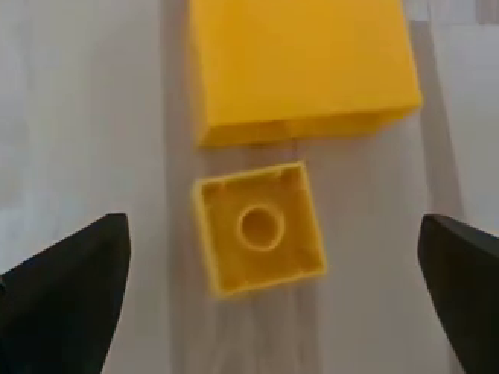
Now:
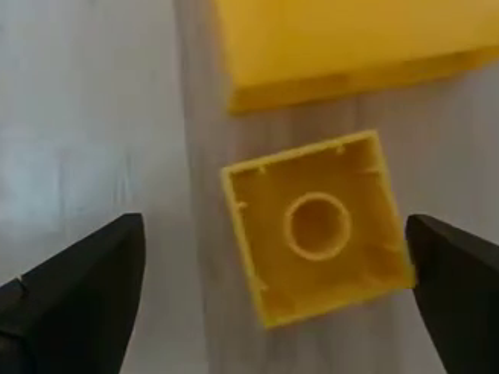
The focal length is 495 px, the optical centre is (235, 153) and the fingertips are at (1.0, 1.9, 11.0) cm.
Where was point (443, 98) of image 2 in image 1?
[357, 149]
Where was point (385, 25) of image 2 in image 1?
[311, 92]
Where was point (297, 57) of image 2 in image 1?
[252, 108]
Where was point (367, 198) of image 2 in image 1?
[296, 210]
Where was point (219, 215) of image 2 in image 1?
[187, 220]
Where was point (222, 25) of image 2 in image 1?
[202, 81]
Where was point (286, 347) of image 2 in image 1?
[232, 318]
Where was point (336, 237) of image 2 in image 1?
[274, 236]
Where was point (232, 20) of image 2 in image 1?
[208, 80]
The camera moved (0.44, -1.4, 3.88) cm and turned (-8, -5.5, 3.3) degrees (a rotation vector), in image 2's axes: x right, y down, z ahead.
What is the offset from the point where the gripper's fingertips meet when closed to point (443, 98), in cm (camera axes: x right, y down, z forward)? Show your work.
Match in image 1: (357, 149)
Lens distortion: small
Without the rotation = (357, 149) rotated by (8, 5.5, -3.3) degrees = (408, 69)
Shift in x = 408 − 443 = -35 px
Pixels from centre = 408 − 235 = 173 px
Depth = (focal length × move right − pixels from centre × move ahead) / shift = (495 × 0.44 − 173 × 3.88) / (-35) = (217.8 − 671.24) / (-35) = -453.44 / (-35) = 13.0 cm
Right of the camera = (x − centre x) × depth / focal length = (443 − 235) × 13.0 / 495 = 5.5 cm
Down from the camera = (y − centre y) × depth / focal length = (98 − 153) × 13.0 / 495 = -1.4 cm
Offset = (right, down, depth) − fingertips = (5.5, -1.4, 13.0) − (1.0, 1.9, 11.0) = (4.5, -3.3, 2.0) cm
Between the fingers? no
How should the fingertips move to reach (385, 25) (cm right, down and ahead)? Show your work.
Match in image 1: (311, 92)
Lens distortion: small
Without the rotation = (311, 92) rotated by (8, 5.5, -3.3) degrees = (358, 12)
Shift in x = 358 − 385 = -27 px
Pixels from centre = 358 − 235 = 123 px
Depth = (focal length × move right − pixels from centre × move ahead) / shift = (495 × 0.44 − 123 × 3.88) / (-27) = (217.8 − 477.24) / (-27) = -259.44 / (-27) = 9.6 cm
Right of the camera = (x − centre x) × depth / focal length = (385 − 235) × 9.6 / 495 = 2.9 cm
Down from the camera = (y − centre y) × depth / focal length = (25 − 153) × 9.6 / 495 = -2.5 cm
Offset = (right, down, depth) − fingertips = (2.9, -2.5, 9.6) − (1.0, 1.9, 11.0) = (1.9, -4.4, -1.4) cm
Between the fingers? no
